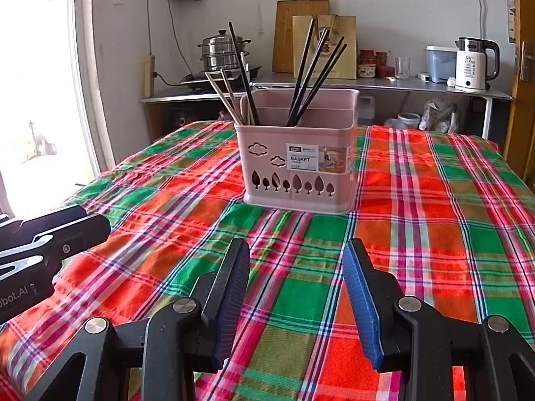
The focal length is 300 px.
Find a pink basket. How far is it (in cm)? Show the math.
Location: (294, 168)
Endpoints: (239, 149), (355, 151)
Apparent size = √((355 − 239)² + (151 − 149)²) = 116 px
True size ≈ 14.4 cm
Depth = focal length × true size ÷ apparent size = 300 × 14.4 ÷ 116 = 37.2 cm
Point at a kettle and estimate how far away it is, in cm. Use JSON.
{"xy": [472, 77], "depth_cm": 109.1}
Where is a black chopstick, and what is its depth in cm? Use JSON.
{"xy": [253, 104], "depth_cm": 39.0}
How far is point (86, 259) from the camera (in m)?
0.29
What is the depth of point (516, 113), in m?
1.10
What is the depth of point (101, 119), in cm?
128.6
